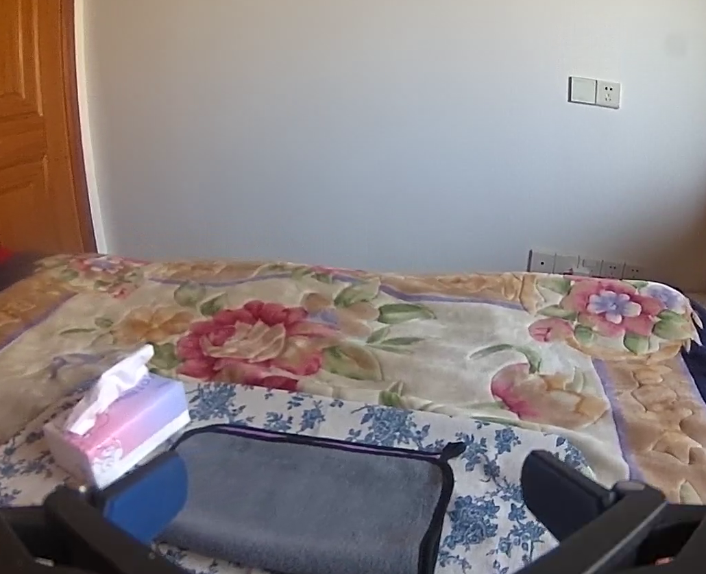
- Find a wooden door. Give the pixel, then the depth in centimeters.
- [10, 92], 142 cm
